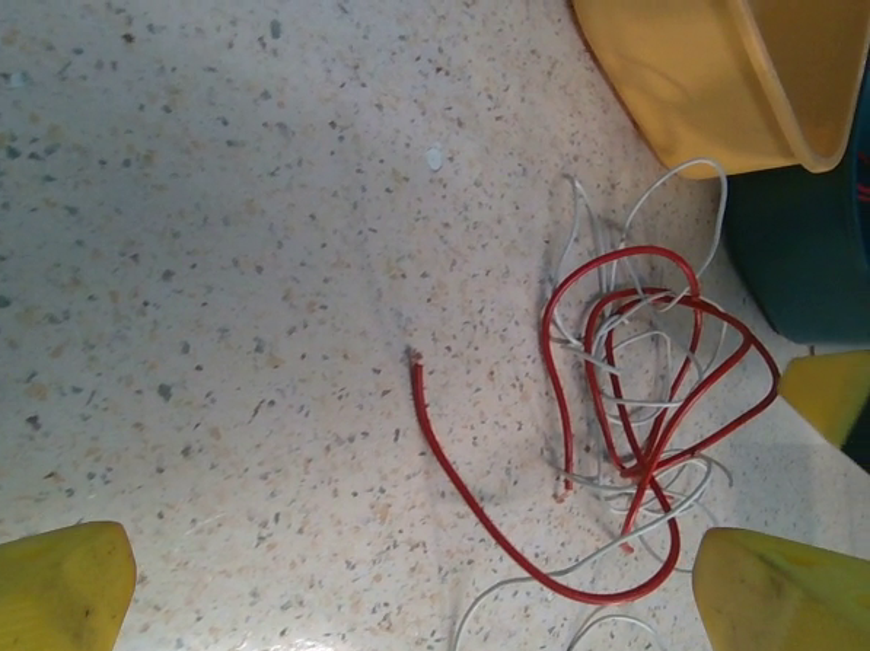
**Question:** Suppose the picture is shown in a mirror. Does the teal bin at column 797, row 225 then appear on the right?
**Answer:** no

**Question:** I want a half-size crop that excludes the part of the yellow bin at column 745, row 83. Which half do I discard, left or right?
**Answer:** right

